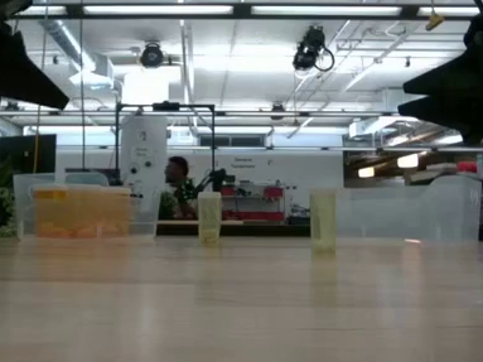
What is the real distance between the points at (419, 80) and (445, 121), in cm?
6.7
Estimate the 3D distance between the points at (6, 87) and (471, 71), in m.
0.441
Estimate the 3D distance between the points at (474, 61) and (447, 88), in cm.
3.6
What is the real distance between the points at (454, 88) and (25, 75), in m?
0.410
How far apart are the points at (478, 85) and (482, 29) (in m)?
0.095
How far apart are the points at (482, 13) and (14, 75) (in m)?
0.475
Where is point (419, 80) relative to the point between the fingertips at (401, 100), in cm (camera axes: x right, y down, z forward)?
0.3, -1.5, -2.9
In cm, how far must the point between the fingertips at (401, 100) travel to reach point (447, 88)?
5.1
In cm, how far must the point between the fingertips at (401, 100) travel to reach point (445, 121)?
5.4
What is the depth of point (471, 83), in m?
0.385
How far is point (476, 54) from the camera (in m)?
0.390
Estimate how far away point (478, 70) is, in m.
0.392
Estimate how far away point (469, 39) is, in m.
0.460
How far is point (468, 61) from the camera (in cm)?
39.6
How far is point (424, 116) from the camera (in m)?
0.452
